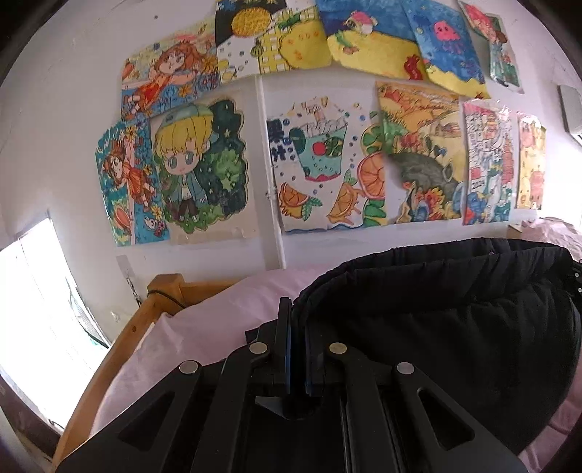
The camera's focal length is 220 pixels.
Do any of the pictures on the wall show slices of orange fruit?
Yes

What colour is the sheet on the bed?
Pale pink

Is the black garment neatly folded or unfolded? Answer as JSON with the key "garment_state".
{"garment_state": "unfolded"}

Tell me how far into the scene the pink-sheeted bed @ column 204, row 328 sits, measured from the camera. Reply in plain English.
The pink-sheeted bed @ column 204, row 328 appears at a camera distance of 34.1 centimeters.

Between the point at column 136, row 236 and the pink-sheeted bed @ column 204, row 328, how far is it? Reply in plain English.
Between the pink-sheeted bed @ column 204, row 328 and the point at column 136, row 236, the distance is 38.6 centimeters.

Next, the distance between the point at column 136, row 268 and the point at column 209, row 339. Reply in plain English.
Going straight from the point at column 136, row 268 to the point at column 209, row 339 covers 44.1 centimeters.

